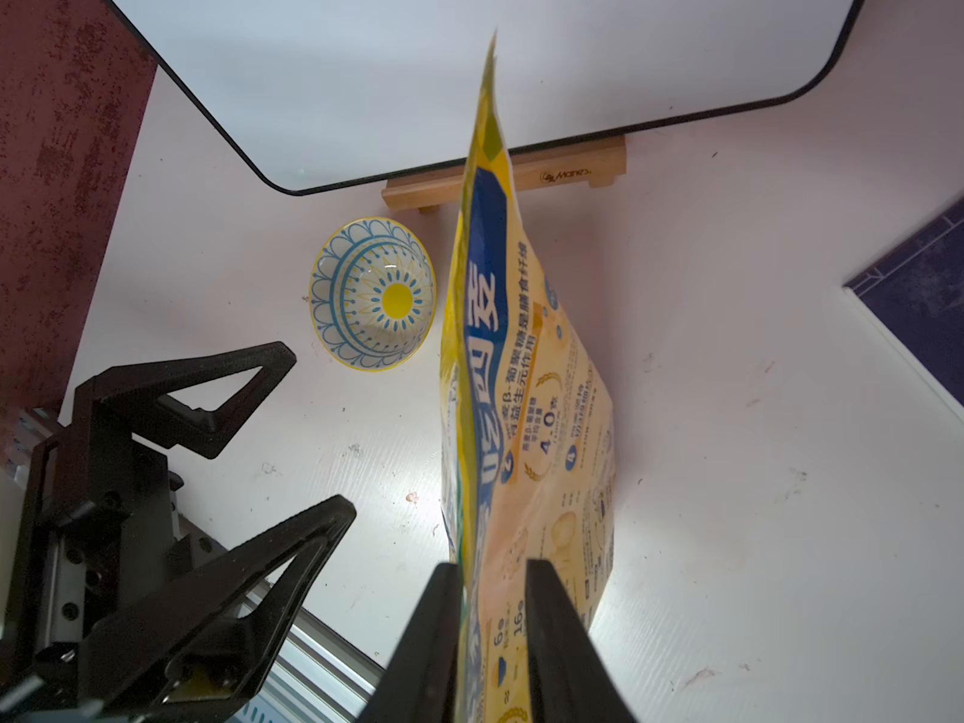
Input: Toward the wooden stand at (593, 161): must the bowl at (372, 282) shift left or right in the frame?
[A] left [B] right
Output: [B]
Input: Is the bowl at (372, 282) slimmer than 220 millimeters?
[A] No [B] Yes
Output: [B]
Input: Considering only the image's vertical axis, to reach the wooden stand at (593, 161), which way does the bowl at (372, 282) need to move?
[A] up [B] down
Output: [A]
